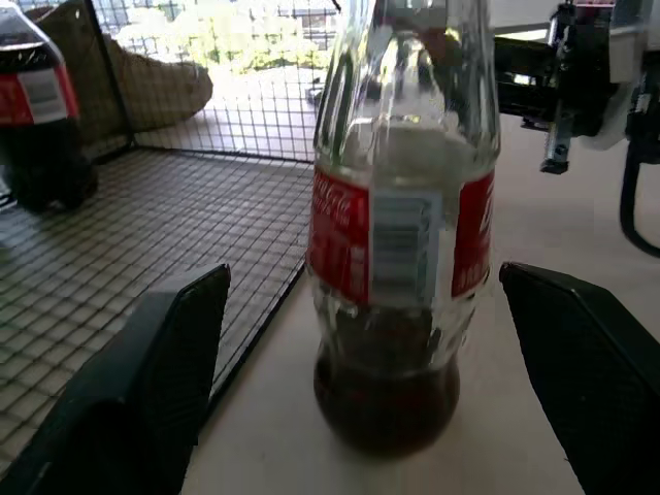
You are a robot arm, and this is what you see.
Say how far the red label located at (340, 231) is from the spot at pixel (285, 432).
3.6 inches
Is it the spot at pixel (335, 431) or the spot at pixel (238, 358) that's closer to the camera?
The spot at pixel (335, 431)
